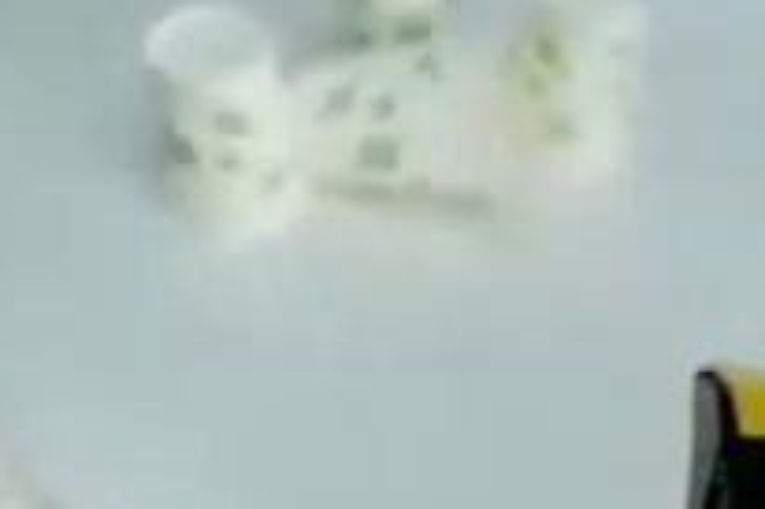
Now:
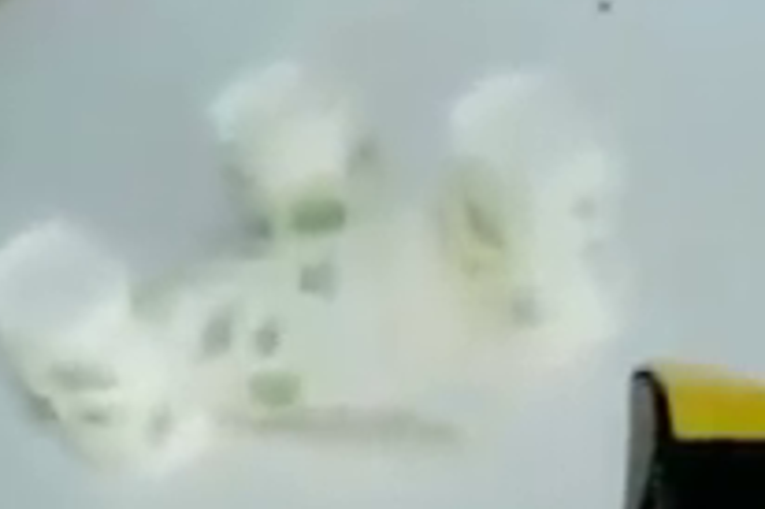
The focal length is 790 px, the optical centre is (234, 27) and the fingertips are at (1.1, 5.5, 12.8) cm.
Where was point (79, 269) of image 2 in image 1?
[241, 35]
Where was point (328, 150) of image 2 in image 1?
out of view
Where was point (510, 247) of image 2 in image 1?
[563, 74]
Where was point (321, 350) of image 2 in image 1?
[424, 121]
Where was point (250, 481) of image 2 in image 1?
[337, 237]
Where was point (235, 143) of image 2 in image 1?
out of view
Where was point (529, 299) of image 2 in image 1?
[567, 121]
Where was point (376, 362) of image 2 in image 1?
[463, 143]
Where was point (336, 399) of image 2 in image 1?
[423, 171]
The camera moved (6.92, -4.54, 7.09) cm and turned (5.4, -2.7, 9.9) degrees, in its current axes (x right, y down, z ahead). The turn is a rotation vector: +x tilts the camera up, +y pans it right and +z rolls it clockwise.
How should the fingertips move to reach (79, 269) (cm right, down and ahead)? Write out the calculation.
Match in image 1: (241, 35)
Lens distortion: small
With the camera's turn undone = (241, 35) rotated by (-5.4, 2.7, -9.9) degrees = (286, 105)
Disparity in x = 286 - 79 = 207 px
Pixels from centre = 286 - 234 = 52 px
Depth = (focal length * move right - pixels from centre * move ahead) / disparity = (790 * 6.92 - 52 * 7.09) / 207 = (5466.8 - 368.68) / 207 = 5098.12 / 207 = 24.6 cm
Right of the camera ≈ -5.0 cm
Down from the camera ≈ 7.9 cm
Offset = (right, down, depth) - fingertips = (-5.0, 7.9, 24.6) - (1.1, 5.5, 12.8) = (-6.1, 2.4, 11.8) cm
Between the fingers? no
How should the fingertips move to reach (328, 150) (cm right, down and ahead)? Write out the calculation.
Match in image 1: out of view, so can't triangulate
Depth by eye ≈ 26.6 cm
Right of the camera = (x - centre x) * depth / focal length = (328 - 234) * 26.6 / 790 = 3.2 cm
Down from the camera = (y - centre y) * depth / focal length = (150 - 27) * 26.6 / 790 = 4.1 cm
Offset = (right, down, depth) - fingertips = (3.2, 4.1, 26.6) - (1.1, 5.5, 12.8) = (2.1, -1.4, 13.8) cm
Between the fingers? no
